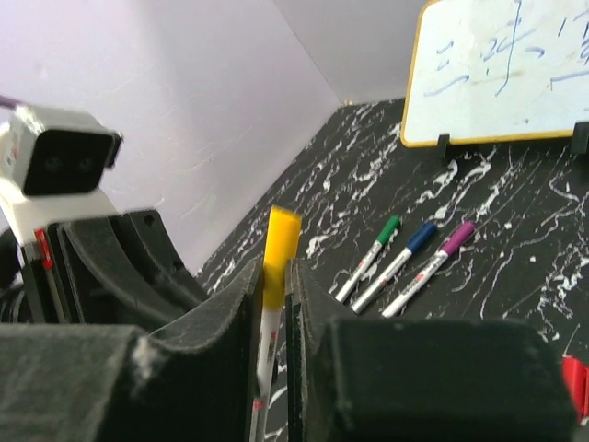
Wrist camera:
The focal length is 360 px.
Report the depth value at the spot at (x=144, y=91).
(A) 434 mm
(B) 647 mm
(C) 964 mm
B
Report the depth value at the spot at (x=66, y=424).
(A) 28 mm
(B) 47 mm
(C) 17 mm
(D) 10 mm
A
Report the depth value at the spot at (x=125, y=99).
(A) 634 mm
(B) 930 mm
A
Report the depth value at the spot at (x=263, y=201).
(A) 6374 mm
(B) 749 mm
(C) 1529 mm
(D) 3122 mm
B
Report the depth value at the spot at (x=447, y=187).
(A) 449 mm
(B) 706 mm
A
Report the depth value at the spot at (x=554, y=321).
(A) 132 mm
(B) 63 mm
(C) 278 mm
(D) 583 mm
C
